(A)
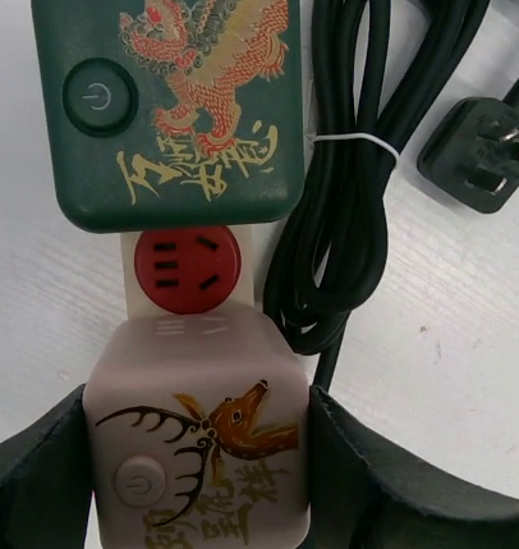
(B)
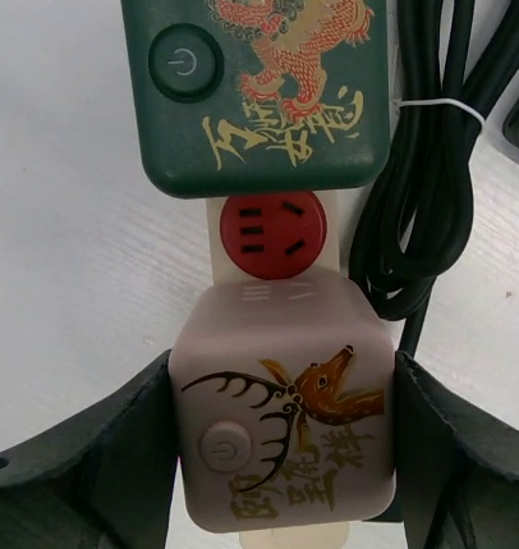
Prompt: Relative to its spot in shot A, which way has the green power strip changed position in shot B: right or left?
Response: right

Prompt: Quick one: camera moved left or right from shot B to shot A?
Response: right

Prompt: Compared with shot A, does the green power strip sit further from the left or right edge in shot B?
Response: left

